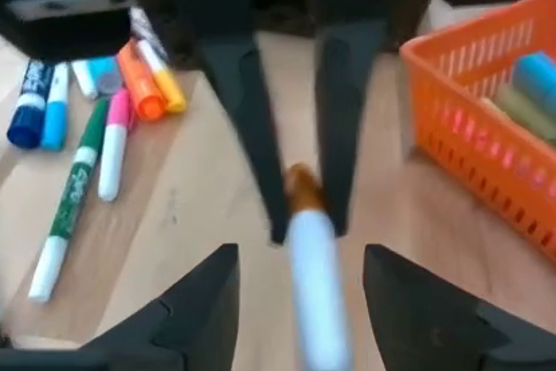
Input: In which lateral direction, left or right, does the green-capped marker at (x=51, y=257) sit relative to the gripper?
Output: That's left.
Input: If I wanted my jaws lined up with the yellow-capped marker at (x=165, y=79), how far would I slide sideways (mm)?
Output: Just about 72 mm left.
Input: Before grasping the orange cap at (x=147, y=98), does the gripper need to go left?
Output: yes
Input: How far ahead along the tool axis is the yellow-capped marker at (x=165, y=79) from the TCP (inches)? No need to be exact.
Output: About 7 in.
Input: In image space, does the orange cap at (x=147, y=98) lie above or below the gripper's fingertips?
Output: In the 2D image, the orange cap at (x=147, y=98) is above the gripper's fingertips.
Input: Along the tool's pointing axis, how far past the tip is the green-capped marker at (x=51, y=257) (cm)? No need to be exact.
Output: It's 8 cm.
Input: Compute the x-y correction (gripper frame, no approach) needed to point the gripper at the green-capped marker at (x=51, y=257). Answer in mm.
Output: Move 107 mm left and 47 mm down.
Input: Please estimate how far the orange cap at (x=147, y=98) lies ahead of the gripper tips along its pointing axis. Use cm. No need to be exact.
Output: Approx. 17 cm.
